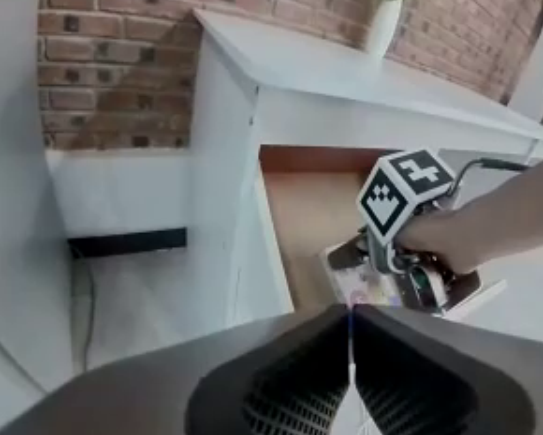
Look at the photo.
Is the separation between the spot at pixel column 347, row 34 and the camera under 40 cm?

Nope.

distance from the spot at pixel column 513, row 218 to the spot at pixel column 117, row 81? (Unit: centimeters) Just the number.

83.0

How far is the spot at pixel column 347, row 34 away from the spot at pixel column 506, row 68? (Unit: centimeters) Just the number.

120.7

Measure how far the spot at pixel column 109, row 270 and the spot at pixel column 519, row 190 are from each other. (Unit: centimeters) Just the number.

105.7

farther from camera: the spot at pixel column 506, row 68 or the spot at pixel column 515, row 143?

spot at pixel column 506, row 68

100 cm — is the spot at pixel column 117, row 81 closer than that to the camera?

Yep.

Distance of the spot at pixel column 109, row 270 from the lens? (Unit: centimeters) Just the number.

91.7

